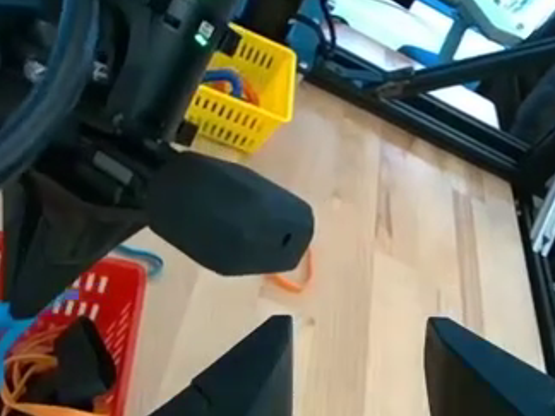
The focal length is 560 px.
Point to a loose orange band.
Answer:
[290,278]

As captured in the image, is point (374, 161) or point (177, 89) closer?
point (177, 89)

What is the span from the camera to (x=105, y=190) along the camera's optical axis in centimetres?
20.3

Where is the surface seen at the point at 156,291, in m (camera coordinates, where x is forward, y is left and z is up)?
(0.381, 0.082, -0.058)

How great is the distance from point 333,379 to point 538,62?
0.405 m

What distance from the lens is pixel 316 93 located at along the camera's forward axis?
62.8 centimetres

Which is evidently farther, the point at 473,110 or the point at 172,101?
the point at 473,110

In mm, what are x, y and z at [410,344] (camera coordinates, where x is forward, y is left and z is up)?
(442, -109, -112)

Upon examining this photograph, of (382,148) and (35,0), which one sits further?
(382,148)

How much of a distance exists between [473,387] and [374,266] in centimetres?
41.2

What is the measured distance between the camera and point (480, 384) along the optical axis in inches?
2.99

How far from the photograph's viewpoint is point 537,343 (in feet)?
1.672

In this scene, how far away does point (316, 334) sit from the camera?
411mm

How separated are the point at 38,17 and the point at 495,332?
461mm

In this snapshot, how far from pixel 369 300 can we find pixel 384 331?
0.029 metres

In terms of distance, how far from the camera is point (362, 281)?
0.467 metres

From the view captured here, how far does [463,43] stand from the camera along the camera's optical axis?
1.279 metres

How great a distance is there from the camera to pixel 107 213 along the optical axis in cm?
20.7
